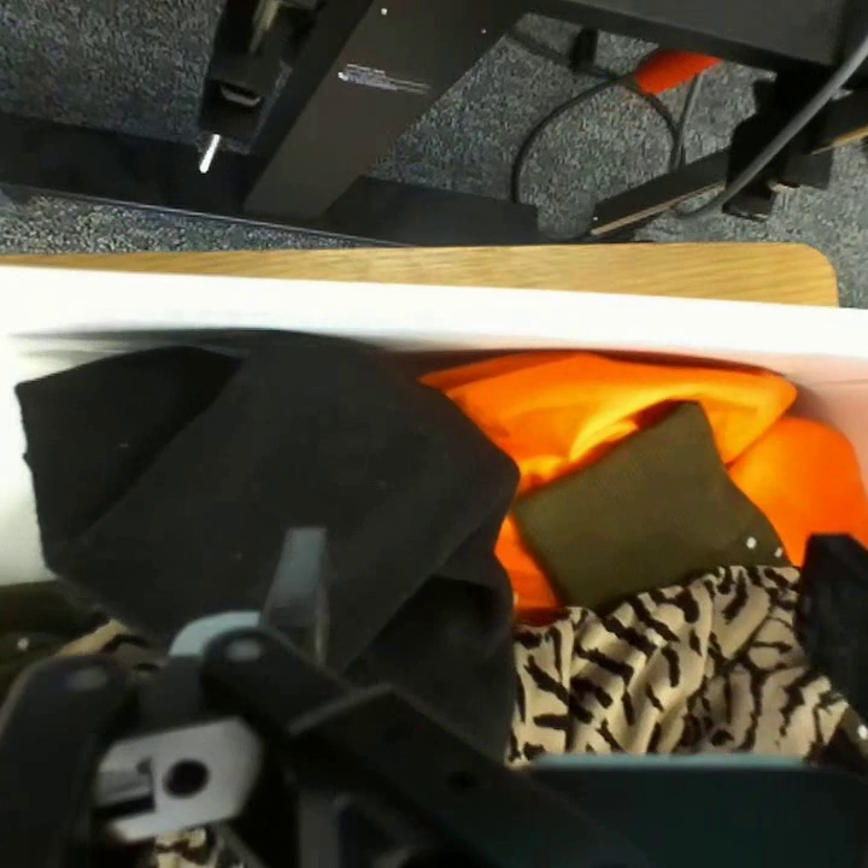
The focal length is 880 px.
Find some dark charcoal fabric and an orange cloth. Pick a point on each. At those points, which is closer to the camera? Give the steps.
Dark charcoal fabric: at (298, 465), depth ≈ 22.4 cm
Orange cloth: at (576, 399), depth ≈ 28.2 cm
Depths: 22.4 < 28.2
Closer: dark charcoal fabric
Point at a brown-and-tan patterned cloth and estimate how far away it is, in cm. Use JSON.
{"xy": [660, 674], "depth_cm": 29.0}
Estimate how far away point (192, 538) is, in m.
0.21
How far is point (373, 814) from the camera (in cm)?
8.5
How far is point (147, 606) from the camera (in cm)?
20.2
